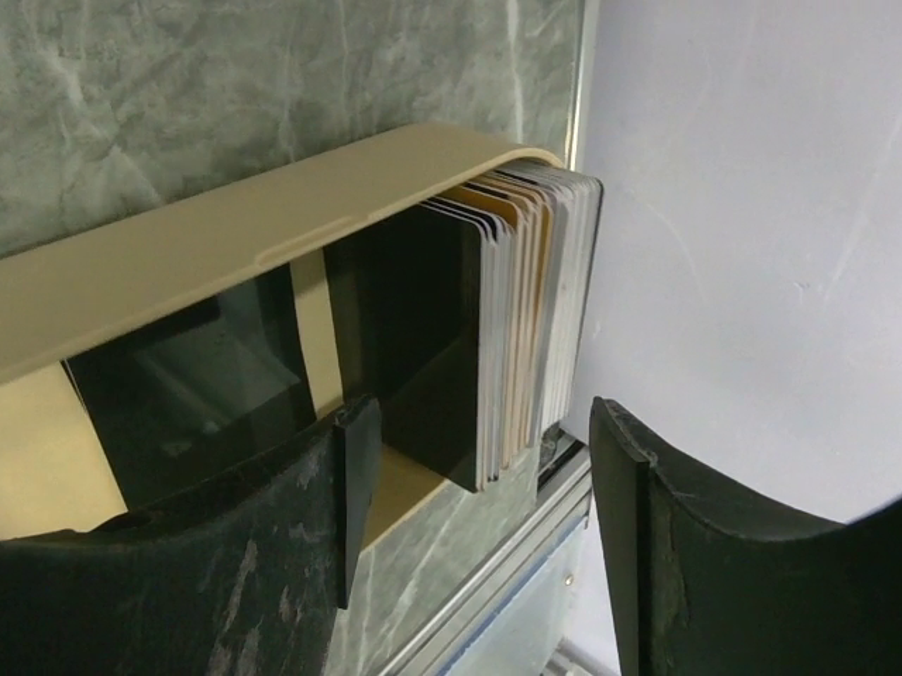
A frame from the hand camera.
Query: What distance is the tan tray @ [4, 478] from the robot's fingertips, in m? Round it.
Result: My estimate: 0.10 metres.
